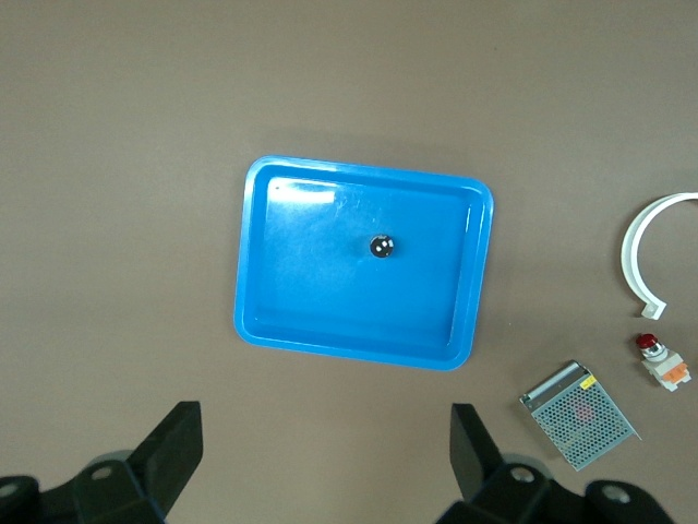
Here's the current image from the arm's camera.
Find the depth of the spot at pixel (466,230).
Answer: 590mm
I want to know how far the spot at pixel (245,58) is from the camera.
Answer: 579mm
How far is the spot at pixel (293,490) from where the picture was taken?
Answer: 651mm
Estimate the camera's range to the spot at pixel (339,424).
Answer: 635mm
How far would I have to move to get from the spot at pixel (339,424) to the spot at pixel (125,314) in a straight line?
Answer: 360mm
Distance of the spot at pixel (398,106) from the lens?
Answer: 577mm
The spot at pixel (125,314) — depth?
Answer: 630mm
